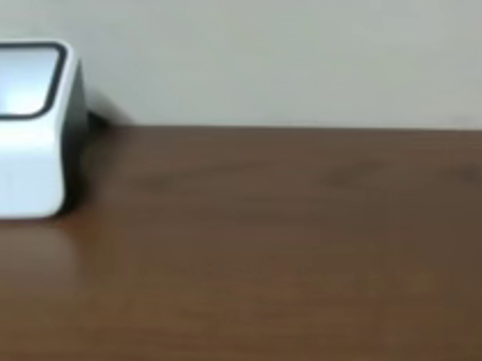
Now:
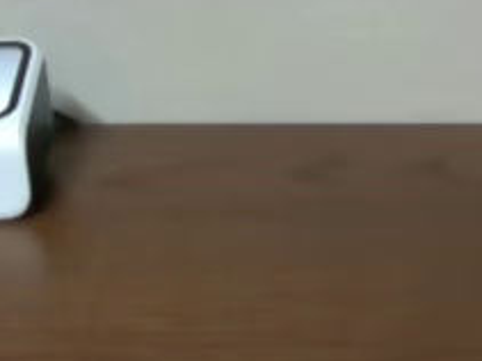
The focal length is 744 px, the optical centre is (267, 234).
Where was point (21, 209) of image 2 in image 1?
[55, 208]
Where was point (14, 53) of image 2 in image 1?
[51, 54]
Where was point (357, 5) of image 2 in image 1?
[392, 10]
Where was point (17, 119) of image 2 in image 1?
[52, 119]
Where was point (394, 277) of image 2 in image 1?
[425, 284]
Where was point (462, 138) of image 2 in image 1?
out of view
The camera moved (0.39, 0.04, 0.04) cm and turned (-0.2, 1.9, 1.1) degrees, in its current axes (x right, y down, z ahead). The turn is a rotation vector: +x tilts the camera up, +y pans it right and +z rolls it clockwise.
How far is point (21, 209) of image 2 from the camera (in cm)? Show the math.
Match in image 1: (55, 208)
Lens distortion: small
With the camera's turn undone = (55, 208) rotated by (0.2, -1.9, -1.1) degrees = (28, 209)
Disparity in x = 28 - 21 = 7 px, too small to triangulate
Depth by eye ≈ 48.1 cm
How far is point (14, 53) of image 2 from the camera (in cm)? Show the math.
Match in image 1: (51, 54)
Lens distortion: small
With the camera's turn undone = (51, 54) rotated by (0.2, -1.9, -1.1) degrees = (20, 54)
Disparity in x = 20 - 14 = 6 px, too small to triangulate
Depth by eye ≈ 51.4 cm
